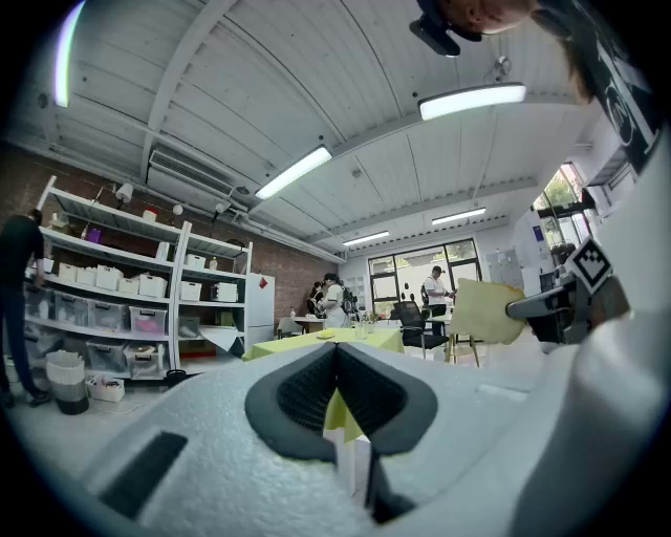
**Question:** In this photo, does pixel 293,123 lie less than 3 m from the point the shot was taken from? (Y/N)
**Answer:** Y

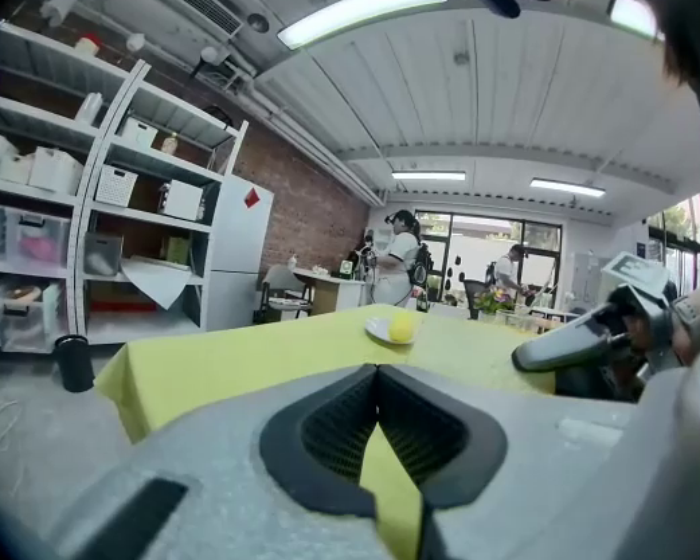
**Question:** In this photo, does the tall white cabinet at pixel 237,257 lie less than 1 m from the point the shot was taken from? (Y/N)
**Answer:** N

